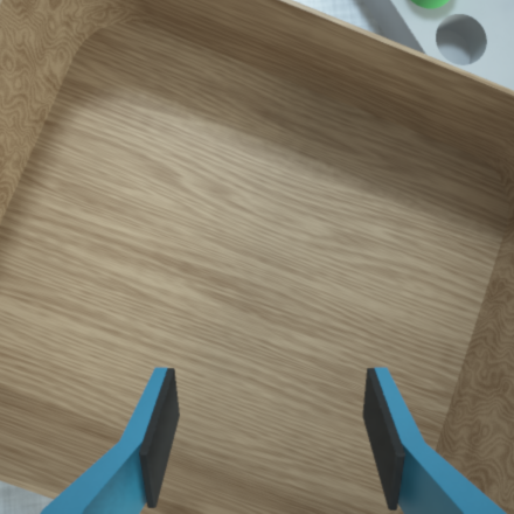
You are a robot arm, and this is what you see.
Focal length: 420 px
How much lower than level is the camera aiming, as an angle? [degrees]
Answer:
86 deg
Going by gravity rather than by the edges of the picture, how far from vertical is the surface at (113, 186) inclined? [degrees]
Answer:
90 deg
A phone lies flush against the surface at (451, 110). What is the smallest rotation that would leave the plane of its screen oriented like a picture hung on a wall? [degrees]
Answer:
0 deg
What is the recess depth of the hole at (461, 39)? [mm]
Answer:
22 millimeters
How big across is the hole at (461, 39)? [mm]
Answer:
41 millimeters
